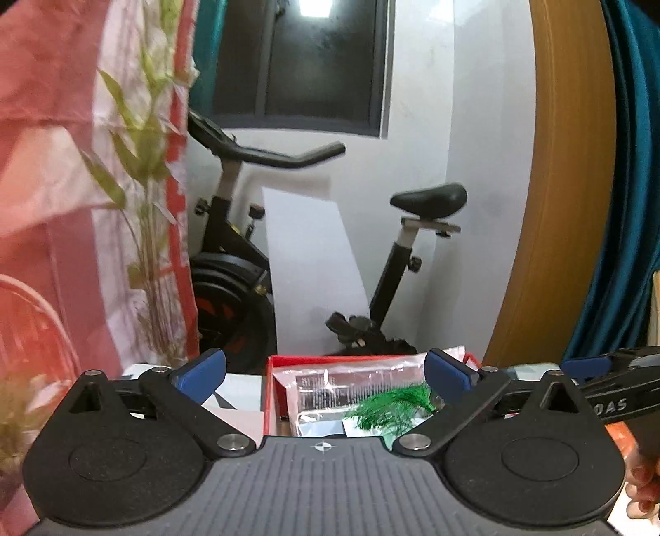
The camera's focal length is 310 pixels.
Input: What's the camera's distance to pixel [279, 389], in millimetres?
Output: 382 millimetres
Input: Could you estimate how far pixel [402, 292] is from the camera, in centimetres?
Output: 135 centimetres
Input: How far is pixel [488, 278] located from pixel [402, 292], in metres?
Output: 0.51 metres
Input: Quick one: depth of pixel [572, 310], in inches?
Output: 28 inches
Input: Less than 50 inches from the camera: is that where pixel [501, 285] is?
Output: yes
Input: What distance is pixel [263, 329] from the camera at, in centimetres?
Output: 101 centimetres
